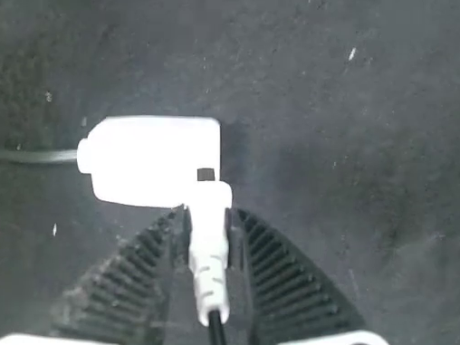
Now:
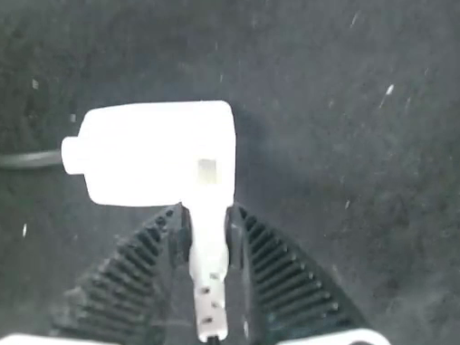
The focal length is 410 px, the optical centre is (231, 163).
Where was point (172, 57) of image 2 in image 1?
[161, 54]
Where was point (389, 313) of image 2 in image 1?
[392, 265]
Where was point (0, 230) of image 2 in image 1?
[34, 233]
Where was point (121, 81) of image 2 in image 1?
[122, 82]
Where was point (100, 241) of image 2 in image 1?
[123, 230]
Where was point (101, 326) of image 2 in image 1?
on the gripper
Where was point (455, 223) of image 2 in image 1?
[437, 166]
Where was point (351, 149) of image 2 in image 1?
[330, 112]
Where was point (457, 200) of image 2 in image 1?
[434, 145]
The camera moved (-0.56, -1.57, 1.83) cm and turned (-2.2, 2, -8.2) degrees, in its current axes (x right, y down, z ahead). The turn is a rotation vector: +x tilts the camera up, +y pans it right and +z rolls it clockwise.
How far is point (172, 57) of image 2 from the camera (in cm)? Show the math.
Match in image 1: (161, 54)
Lens distortion: small
With the camera's turn undone = (161, 54) rotated by (2.2, -2, 8.2) degrees = (163, 26)
Disparity in y = 26 - 57 = -31 px
Pixels from centre = 26 - 163 = -137 px
Depth = (focal length * move down - pixels from centre * move ahead) / disparity = (410 * (-1.57) - (-137) * 1.83) / (-31) = (-643.7 - (-250.71)) / (-31) = -392.99 / (-31) = 12.7 cm
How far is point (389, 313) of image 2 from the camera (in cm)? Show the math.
Match in image 1: (392, 265)
Lens distortion: small
With the camera's turn undone = (392, 265) rotated by (2.2, -2, 8.2) degrees = (360, 268)
Disparity in y = 268 - 313 = -45 px
Pixels from centre = 268 - 163 = 105 px
Depth = (focal length * move down - pixels from centre * move ahead) / disparity = (410 * (-1.57) - 105 * 1.83) / (-45) = (-643.7 - 192.15) / (-45) = -835.85 / (-45) = 18.6 cm
